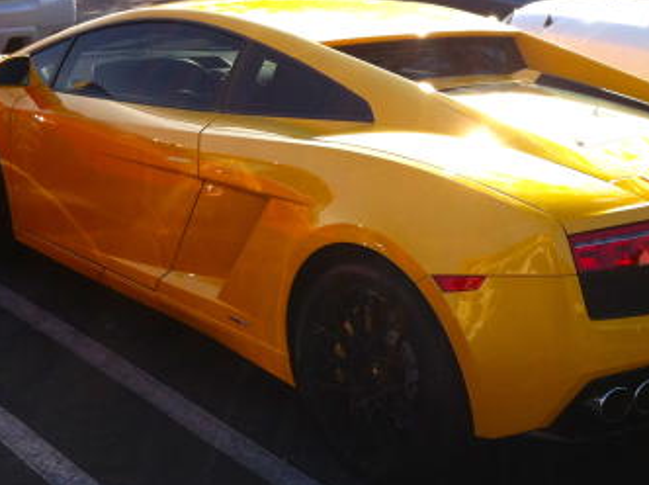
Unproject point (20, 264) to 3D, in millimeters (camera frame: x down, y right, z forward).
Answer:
(111, -1442, 6048)

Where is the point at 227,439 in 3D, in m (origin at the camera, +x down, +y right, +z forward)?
(0.68, -0.33, 4.28)

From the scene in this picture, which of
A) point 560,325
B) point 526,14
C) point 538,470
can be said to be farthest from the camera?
point 526,14

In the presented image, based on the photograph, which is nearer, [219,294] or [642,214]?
[642,214]

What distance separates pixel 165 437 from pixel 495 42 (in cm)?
198

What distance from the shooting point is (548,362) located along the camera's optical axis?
3.27m

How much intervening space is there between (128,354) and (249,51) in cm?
134

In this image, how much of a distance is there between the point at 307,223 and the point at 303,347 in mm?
404

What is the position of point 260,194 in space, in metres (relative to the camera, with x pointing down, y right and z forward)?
(-0.15, -0.20, 4.08)

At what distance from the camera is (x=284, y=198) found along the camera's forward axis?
3.97 meters

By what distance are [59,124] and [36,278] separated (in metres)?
1.03

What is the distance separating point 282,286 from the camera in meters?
4.00

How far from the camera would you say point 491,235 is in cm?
333

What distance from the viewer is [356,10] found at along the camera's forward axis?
496cm

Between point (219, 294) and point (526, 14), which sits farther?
point (526, 14)

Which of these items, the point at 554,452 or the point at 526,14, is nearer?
the point at 554,452

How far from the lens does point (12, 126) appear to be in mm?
5481

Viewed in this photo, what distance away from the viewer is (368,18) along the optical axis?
4.81 m

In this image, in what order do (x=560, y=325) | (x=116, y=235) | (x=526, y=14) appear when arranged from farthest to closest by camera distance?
(x=526, y=14) → (x=116, y=235) → (x=560, y=325)

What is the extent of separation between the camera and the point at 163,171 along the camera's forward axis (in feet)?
14.9

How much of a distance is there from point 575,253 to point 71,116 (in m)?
2.52

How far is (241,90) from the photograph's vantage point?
4.45 meters

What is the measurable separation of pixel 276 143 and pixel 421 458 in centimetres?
114
